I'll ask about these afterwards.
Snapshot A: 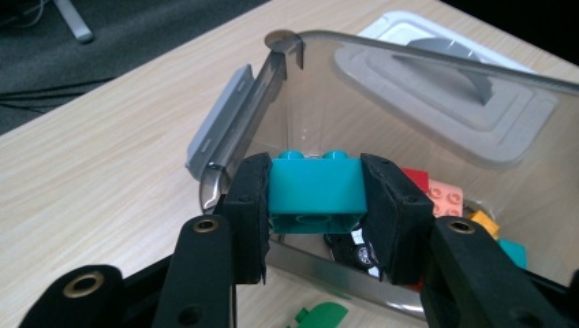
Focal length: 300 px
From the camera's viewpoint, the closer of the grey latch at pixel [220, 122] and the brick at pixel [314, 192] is the brick.
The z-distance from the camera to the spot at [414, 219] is 7.5 cm.
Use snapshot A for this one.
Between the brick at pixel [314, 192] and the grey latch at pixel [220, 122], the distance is 9.5 cm.
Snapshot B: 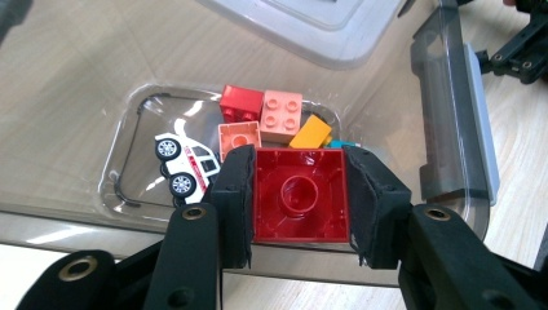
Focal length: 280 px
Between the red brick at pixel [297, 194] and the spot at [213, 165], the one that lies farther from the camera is the spot at [213, 165].
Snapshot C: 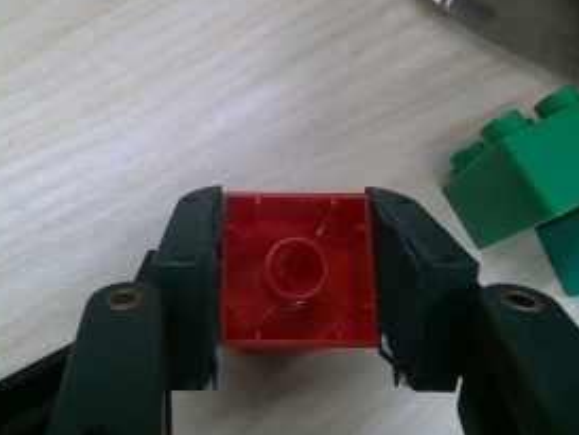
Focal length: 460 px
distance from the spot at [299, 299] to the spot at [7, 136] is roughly 9.6 cm
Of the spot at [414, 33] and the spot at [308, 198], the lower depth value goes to the spot at [308, 198].
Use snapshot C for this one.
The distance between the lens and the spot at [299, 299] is 8.8 cm.
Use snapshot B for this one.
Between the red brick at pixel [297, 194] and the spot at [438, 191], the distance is 6.4 cm.
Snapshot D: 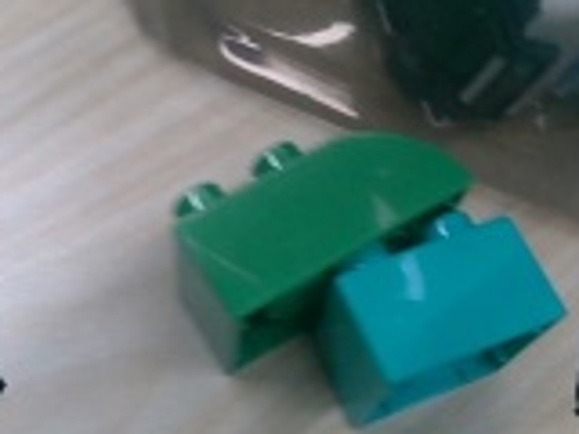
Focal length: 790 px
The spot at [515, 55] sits 14.3 cm from the camera.
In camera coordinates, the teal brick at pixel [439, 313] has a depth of 12.4 cm.
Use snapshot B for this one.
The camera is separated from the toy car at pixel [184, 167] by 18.9 cm.
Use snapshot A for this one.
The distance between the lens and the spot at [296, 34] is 20.7 cm.
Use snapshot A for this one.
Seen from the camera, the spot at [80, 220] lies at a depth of 27.0 cm.
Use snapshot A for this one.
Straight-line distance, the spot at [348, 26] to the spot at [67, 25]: 164.2 cm.
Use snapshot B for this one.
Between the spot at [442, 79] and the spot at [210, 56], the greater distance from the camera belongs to the spot at [210, 56].
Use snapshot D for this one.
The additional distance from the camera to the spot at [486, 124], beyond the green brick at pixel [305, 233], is 3.4 cm.
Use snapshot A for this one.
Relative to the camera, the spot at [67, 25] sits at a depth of 145.4 cm.
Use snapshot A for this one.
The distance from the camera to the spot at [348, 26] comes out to 42.4 cm.
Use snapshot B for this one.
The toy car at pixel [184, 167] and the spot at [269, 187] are 10.0 cm apart.
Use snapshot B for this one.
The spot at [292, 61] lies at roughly 27.8 cm from the camera.
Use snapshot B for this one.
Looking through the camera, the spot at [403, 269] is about 7.4 cm away.
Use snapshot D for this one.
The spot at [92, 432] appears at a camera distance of 14.0 cm.
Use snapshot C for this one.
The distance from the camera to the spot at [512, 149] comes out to 10.0 cm.
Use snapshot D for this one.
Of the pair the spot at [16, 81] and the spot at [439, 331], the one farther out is the spot at [16, 81].
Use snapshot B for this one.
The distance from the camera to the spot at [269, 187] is 10.8 cm.
